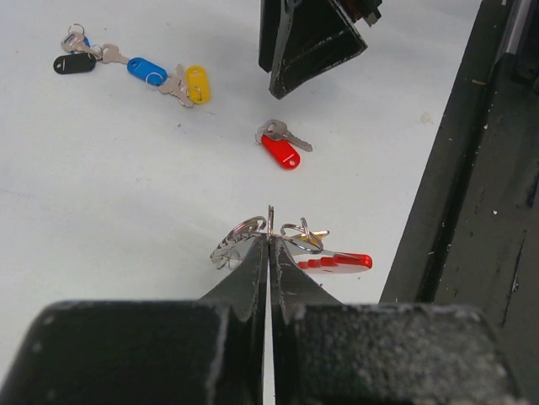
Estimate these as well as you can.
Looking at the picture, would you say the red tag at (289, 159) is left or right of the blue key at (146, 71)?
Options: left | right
right
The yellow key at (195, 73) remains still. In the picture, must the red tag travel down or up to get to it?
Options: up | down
up
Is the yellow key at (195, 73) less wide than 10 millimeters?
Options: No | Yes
No
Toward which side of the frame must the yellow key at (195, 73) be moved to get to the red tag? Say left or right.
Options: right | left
right
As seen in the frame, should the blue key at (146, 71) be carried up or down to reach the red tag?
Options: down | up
down
